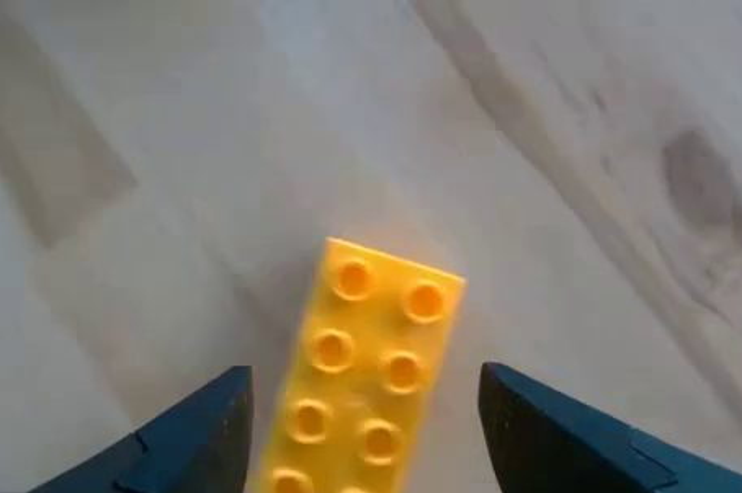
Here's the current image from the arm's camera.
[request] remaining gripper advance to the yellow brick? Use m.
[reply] 0.006 m.
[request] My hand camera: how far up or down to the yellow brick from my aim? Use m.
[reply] 0.004 m up.
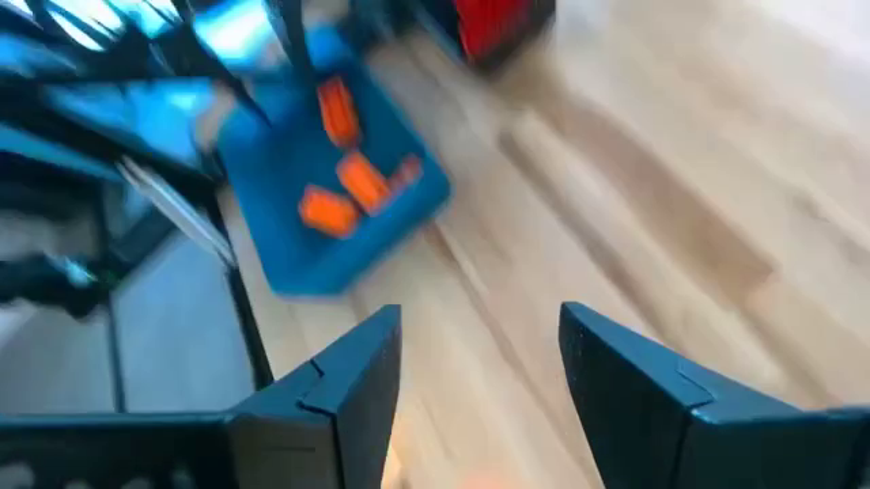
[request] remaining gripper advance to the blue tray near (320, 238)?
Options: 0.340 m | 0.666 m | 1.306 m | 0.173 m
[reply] 0.340 m
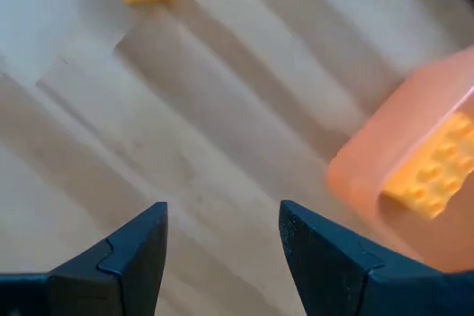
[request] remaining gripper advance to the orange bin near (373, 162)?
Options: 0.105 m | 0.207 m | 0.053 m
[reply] 0.053 m
